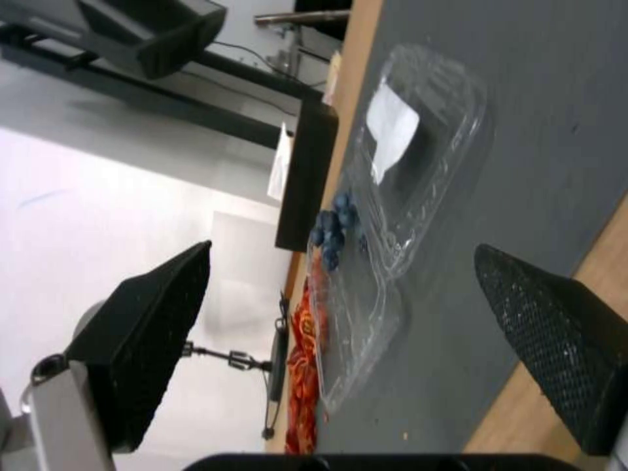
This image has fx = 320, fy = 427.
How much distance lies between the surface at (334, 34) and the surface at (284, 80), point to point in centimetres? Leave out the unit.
130.8
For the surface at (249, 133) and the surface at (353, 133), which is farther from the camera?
surface at (249, 133)
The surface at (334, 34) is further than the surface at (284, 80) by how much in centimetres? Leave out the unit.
109.3
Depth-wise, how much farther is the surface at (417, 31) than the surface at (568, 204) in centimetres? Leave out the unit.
17.4
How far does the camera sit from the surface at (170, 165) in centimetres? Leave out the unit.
79.1
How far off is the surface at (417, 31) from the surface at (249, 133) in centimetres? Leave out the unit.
63.7
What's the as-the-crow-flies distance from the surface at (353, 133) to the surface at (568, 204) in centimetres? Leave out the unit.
36.7
